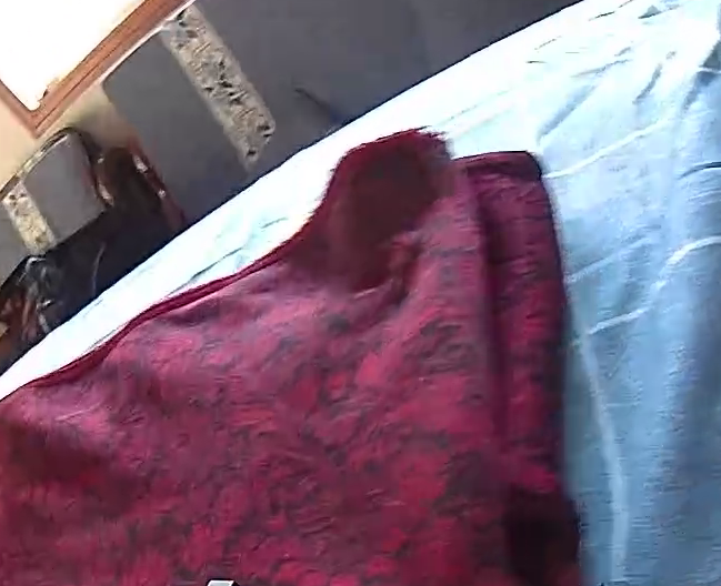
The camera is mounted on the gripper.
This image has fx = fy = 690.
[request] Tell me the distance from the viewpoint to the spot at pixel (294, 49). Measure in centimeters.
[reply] 135.8 centimeters
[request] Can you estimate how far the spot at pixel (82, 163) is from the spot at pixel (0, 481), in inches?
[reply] 59.2 inches
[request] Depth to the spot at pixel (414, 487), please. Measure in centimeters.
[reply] 17.1 centimeters
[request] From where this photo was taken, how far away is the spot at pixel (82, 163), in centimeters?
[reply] 165.8 centimeters
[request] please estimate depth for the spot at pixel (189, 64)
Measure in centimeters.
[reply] 144.4 centimeters
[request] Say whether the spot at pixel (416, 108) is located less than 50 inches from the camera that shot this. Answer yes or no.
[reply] yes
